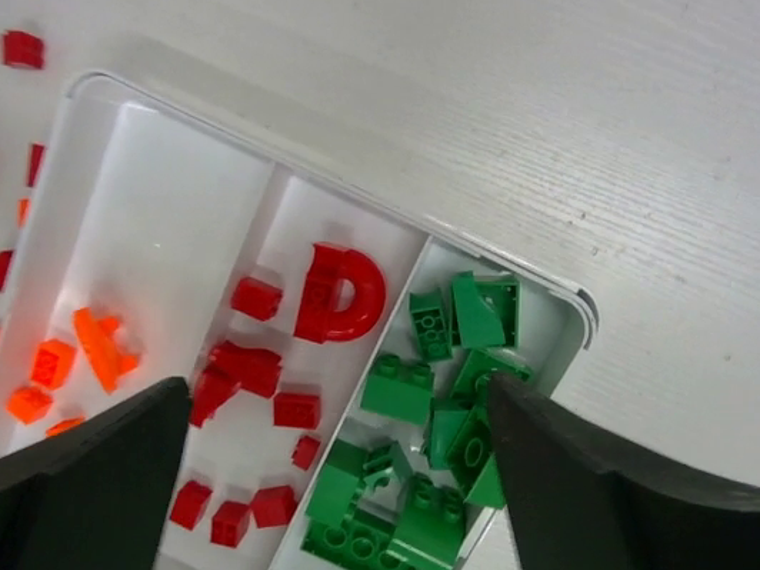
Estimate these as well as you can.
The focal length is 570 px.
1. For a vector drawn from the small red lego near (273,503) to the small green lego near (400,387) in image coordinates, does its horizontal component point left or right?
right
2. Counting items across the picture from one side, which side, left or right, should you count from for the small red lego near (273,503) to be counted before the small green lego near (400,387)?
left
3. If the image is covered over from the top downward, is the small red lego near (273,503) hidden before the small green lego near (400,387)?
no
